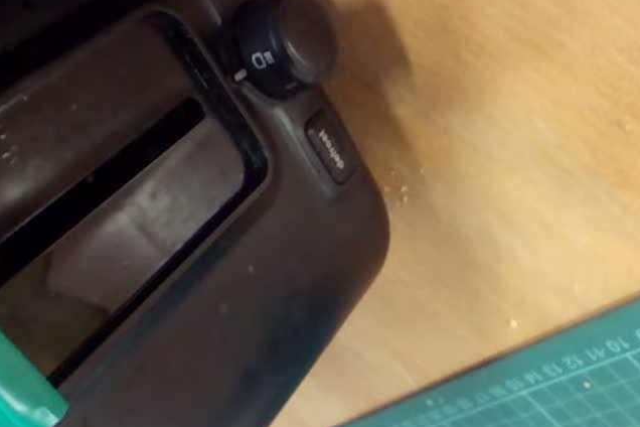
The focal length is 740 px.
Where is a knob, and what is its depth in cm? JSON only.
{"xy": [286, 41], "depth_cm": 27.0}
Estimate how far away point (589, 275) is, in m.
0.363
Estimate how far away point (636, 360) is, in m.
0.382
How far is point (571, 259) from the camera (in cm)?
36.2
